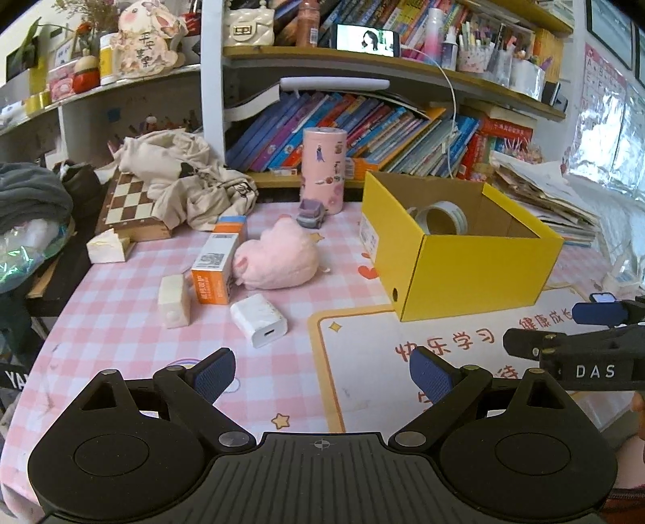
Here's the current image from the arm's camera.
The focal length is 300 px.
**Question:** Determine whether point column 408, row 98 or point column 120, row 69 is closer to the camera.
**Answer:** point column 120, row 69

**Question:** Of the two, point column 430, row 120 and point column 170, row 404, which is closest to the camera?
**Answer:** point column 170, row 404

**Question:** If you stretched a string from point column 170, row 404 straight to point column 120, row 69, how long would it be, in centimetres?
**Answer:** 65.5 centimetres

